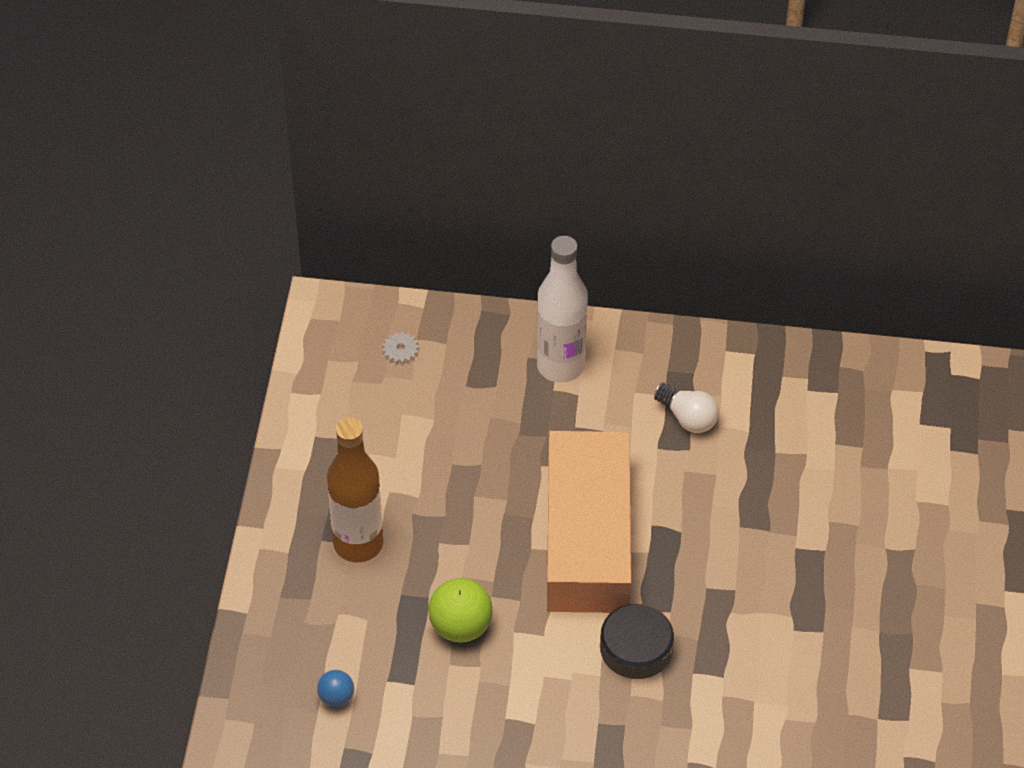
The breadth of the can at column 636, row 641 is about 0.08 m.
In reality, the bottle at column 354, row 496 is 0.06 m wide.
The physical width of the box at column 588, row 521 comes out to 0.09 m.
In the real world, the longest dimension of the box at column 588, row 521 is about 0.22 m.
